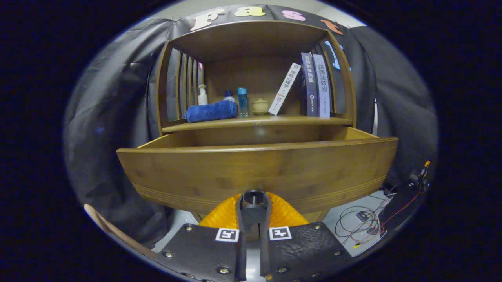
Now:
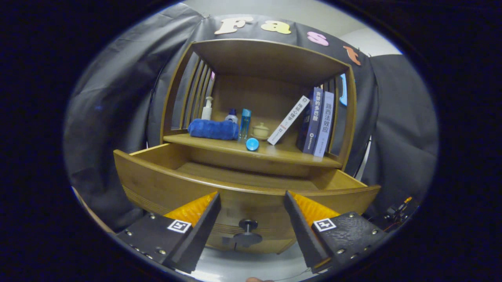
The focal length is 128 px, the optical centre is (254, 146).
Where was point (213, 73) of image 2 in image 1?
[200, 63]
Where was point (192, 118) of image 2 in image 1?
[188, 107]
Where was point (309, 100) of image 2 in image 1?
[300, 66]
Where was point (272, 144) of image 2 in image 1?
[274, 114]
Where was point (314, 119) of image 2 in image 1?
[310, 81]
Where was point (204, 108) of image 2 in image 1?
[199, 96]
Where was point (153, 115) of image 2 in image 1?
[152, 117]
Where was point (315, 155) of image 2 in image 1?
[321, 116]
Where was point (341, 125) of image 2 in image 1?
[341, 90]
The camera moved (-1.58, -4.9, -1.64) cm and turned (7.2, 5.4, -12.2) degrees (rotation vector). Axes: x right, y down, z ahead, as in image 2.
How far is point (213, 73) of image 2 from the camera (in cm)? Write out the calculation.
In image 1: (200, 63)
Lens distortion: too large to triangulate
Estimated depth: about 55.9 cm
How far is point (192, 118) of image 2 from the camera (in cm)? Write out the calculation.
In image 1: (188, 107)
Lens distortion: too large to triangulate
Estimated depth: about 46.1 cm
